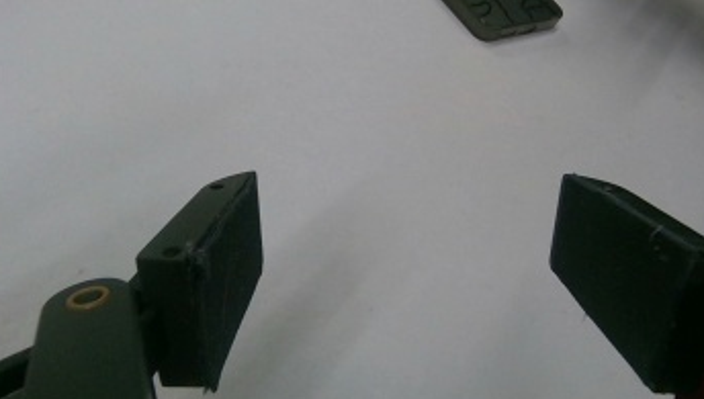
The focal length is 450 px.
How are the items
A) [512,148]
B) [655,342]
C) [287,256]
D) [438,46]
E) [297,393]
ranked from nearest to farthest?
[655,342] < [297,393] < [287,256] < [512,148] < [438,46]

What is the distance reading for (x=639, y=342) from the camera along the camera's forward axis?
75 mm

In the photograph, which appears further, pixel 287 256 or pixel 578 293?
pixel 287 256

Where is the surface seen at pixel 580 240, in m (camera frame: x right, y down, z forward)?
(0.047, 0.008, 0.090)

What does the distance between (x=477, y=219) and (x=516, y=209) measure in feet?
0.075

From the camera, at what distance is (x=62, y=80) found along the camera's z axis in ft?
0.561

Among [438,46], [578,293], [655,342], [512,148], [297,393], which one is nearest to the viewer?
[655,342]

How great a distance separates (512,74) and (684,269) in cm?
21.0

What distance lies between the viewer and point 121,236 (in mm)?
146

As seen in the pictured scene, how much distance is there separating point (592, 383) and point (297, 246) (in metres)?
0.123

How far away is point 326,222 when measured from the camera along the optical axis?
170 millimetres

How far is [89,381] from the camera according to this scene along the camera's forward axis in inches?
1.99

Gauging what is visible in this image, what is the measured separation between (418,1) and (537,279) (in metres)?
0.180

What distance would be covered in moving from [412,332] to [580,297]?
7.5 cm

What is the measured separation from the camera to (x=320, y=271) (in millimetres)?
159

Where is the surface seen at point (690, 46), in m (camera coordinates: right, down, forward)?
(0.264, -0.120, 0.336)

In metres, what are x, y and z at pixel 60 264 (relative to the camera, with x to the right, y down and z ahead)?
(-0.089, 0.020, 0.136)

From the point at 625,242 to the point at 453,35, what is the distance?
0.208 m

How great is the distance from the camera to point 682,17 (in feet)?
1.183

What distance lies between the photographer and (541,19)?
27.6cm

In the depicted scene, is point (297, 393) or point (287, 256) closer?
point (297, 393)

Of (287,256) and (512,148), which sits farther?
(512,148)

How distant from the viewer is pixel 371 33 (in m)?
0.238
